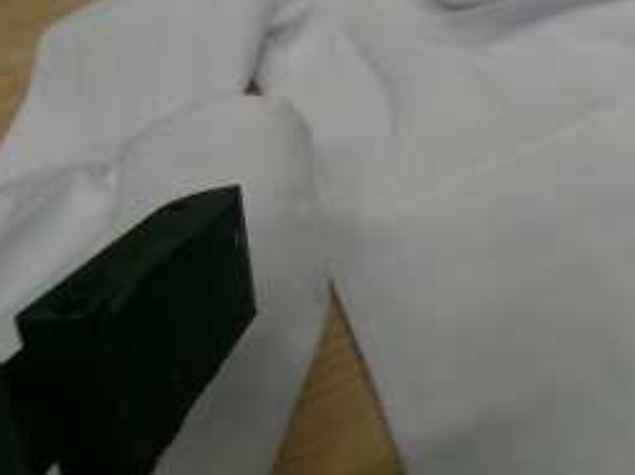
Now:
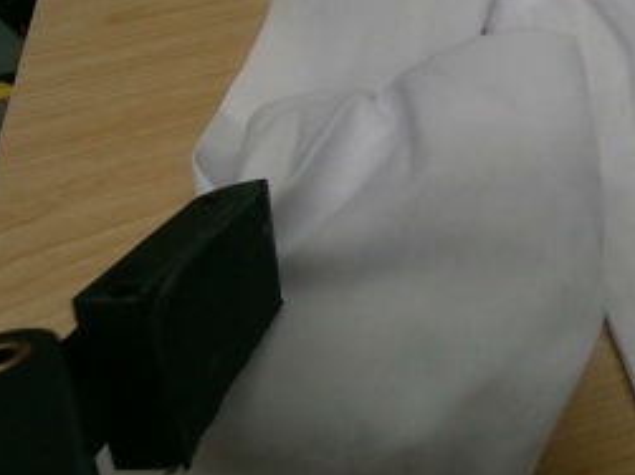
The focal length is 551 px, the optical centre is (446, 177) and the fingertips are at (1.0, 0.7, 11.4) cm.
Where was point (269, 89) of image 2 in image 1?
[26, 168]
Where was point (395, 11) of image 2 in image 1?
[157, 77]
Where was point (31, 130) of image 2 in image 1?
out of view
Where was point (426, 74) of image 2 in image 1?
[142, 145]
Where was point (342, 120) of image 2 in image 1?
[52, 197]
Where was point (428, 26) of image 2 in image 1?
[189, 90]
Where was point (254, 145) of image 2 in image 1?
out of view
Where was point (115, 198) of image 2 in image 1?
out of view
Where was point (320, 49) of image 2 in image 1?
[85, 119]
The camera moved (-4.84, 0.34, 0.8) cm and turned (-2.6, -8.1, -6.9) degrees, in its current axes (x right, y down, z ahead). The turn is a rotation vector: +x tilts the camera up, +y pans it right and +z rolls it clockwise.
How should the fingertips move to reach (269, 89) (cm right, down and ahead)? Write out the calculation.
In image 1: (26, 168)
Lens distortion: small
Corrected for the turn = (26, 168) rotated by (2.6, 8.1, 6.9) degrees = (142, 103)
Disparity in x = 142 - 269 = -127 px
Pixels from centre = 142 - 446 = -304 px
Depth = (focal length * move right - pixels from centre * move ahead) / disparity = (551 * (-4.84) - (-304) * 0.8) / (-127) = (-2666.84 - (-243.2)) / (-127) = -2423.64 / (-127) = 19.1 cm
Right of the camera = (x - centre x) * depth / focal length = (269 - 446) * 19.1 / 551 = -6.1 cm
Down from the camera = (y - centre y) * depth / focal length = (89 - 177) * 19.1 / 551 = -3.1 cm
From the fingertips = (right, down, depth) - fingertips = (-6.1, -3.1, 19.1) - (1.0, 0.7, 11.4) = (-7.1, -3.8, 7.7) cm
Is that point where the fingertips would close? no
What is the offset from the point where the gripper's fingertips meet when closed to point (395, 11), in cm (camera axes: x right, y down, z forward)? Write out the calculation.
In image 1: (157, 77)
Lens distortion: small
Corrected for the turn = (157, 77) rotated by (2.6, 8.1, 6.9) degrees = (262, 30)
Disparity in x = 262 - 395 = -133 px
Pixels from centre = 262 - 446 = -184 px
Depth = (focal length * move right - pixels from centre * move ahead) / disparity = (551 * (-4.84) - (-184) * 0.8) / (-133) = (-2666.84 - (-147.2)) / (-133) = -2519.64 / (-133) = 18.9 cm
Right of the camera = (x - centre x) * depth / focal length = (395 - 446) * 18.9 / 551 = -1.7 cm
Down from the camera = (y - centre y) * depth / focal length = (11 - 177) * 18.9 / 551 = -5.7 cm
From the fingertips = (right, down, depth) - fingertips = (-1.7, -5.7, 18.9) - (1.0, 0.7, 11.4) = (-2.7, -6.4, 7.5) cm
Is that point where the fingertips would close? no
